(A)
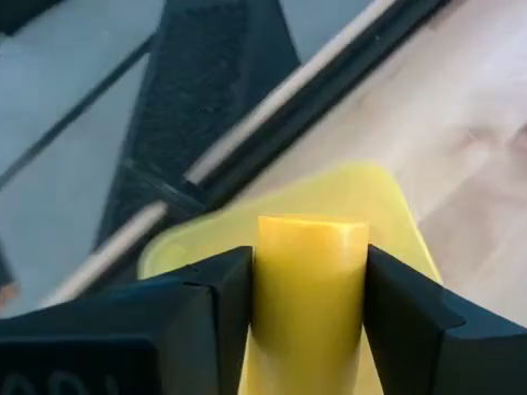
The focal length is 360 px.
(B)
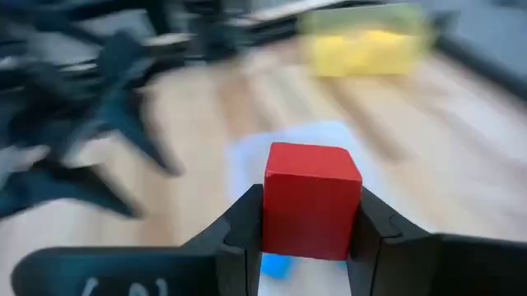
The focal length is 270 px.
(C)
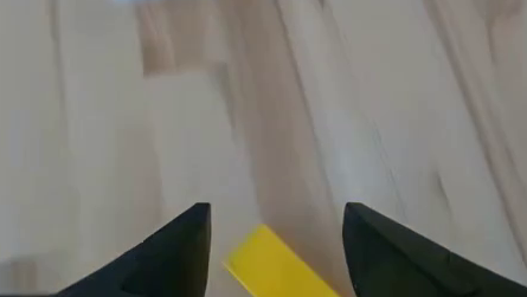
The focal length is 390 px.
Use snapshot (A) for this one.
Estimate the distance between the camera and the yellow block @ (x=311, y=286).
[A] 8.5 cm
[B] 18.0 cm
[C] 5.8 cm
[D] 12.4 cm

[A]

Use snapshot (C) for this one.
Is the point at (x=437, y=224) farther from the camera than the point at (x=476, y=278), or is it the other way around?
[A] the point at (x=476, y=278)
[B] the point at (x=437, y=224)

[B]

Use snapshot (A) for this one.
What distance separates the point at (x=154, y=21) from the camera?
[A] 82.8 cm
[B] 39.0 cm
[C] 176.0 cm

[C]

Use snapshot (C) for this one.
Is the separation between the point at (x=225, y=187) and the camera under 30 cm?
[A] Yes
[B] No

[A]

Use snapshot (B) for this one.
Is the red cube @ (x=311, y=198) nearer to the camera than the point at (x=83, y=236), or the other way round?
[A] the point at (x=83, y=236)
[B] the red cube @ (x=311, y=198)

[B]

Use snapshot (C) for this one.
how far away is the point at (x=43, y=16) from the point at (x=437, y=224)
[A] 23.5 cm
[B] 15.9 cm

[A]

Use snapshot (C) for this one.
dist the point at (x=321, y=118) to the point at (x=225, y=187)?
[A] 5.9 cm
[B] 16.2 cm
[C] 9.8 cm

[A]

